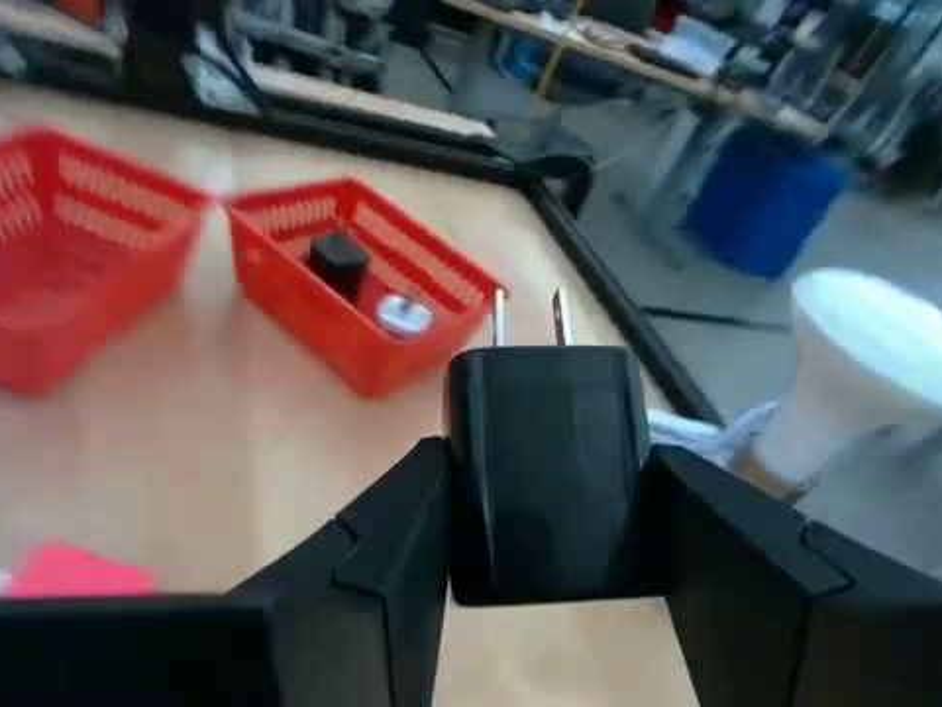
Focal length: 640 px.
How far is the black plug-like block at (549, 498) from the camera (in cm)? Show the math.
True size ≈ 3.7 cm
Endpoints: (541, 346), (556, 601)
Apparent size = √((556 - 541)² + (601 - 346)²) = 255 px
Distance from the camera = focal length × true size / apparent size = 640 × 3.7 / 255 = 9.3 cm
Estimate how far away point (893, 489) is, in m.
2.11
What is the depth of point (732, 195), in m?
3.06
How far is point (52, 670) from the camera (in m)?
0.04
